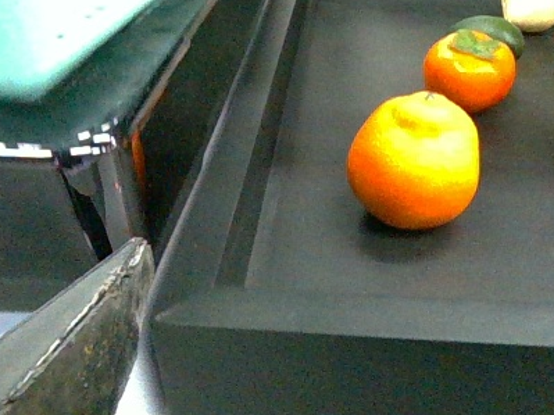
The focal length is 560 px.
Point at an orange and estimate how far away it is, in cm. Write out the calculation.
Pixel: (413, 158)
Edge pixels: (413, 93), (413, 229)
Apparent size = 229 - 93 = 136 px
Real size ≈ 9.1 cm
Distance from the camera = focal length · real size / apparent size = 560 · 9.1 / 136 = 37.5 cm
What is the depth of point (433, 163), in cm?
34.5
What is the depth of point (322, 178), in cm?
43.4
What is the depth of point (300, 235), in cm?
37.6
